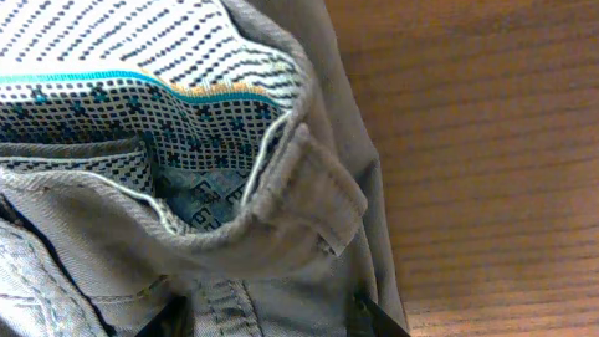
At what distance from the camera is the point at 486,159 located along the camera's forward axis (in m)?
0.10

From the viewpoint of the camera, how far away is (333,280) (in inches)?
3.95

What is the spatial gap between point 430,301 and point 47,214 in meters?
0.10

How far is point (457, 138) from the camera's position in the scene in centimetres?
10.1

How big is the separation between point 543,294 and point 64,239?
0.406 ft

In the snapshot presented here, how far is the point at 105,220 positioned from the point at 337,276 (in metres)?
0.06

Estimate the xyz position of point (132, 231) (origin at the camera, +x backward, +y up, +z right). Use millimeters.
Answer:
(-96, -16, -41)

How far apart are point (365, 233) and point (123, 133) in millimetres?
64

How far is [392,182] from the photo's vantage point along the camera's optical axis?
10.3cm

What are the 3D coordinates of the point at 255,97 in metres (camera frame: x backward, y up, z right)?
(-0.090, 0.016, -0.010)

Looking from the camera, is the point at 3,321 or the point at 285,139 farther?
the point at 3,321

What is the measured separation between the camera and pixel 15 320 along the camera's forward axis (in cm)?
10.6

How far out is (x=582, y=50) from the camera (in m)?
0.10

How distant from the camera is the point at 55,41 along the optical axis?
0.09 m

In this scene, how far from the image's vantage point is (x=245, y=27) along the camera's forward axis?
8.6 cm

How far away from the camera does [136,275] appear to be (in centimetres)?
10.0

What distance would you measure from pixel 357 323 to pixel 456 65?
64 mm

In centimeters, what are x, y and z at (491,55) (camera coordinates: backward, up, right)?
(-9.9, 2.6, 4.5)

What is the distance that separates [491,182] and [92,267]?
103 millimetres
